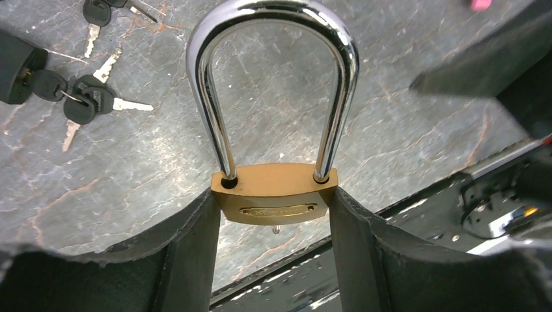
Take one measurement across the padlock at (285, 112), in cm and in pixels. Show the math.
True size ~ 4.8 cm
Opposite edges: (200, 112), (347, 112)
Apparent size = 347 - 200 = 147 px
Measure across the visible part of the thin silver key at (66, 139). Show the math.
True size ~ 3.0 cm
Opposite edges: (62, 149), (74, 122)
Apparent size = sqrt((74 - 62)**2 + (149 - 122)**2) = 30 px
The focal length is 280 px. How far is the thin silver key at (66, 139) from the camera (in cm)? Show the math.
Depth = focal length * true size / apparent size = 280 * 3.0 / 30 = 28.0 cm
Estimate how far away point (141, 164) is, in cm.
30.0
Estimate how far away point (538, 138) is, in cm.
16.9
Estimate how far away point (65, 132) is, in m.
0.279
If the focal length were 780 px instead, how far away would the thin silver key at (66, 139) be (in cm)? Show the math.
Depth = focal length * true size / apparent size = 780 * 3.0 / 30 = 78.0 cm
